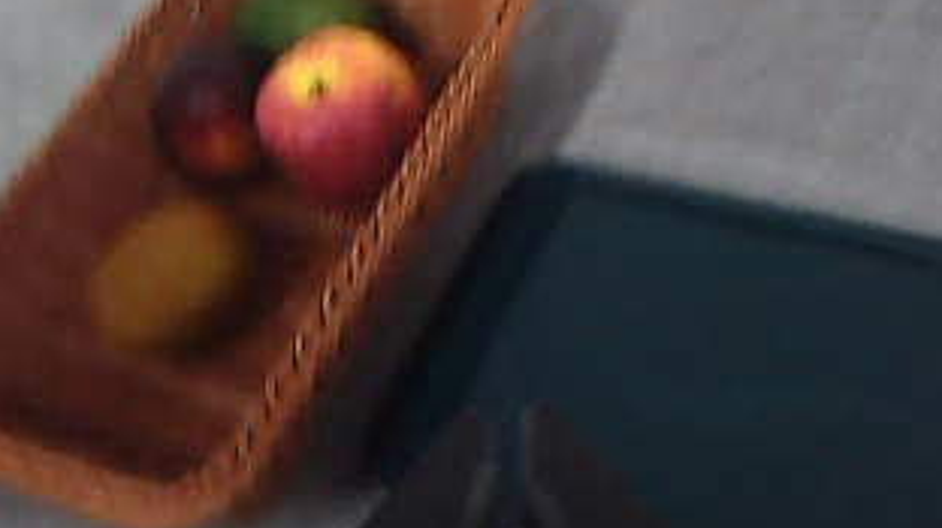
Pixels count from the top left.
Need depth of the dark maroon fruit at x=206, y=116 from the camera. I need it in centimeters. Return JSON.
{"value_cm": 59.0}
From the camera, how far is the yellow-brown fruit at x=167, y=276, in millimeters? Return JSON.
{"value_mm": 558}
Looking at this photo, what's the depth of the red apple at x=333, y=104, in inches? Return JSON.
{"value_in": 21.6}
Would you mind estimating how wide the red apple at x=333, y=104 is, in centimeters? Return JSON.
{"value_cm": 6.6}
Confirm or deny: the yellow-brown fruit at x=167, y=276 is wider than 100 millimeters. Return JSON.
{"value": false}
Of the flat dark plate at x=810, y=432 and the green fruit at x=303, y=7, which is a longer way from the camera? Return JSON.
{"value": "green fruit"}
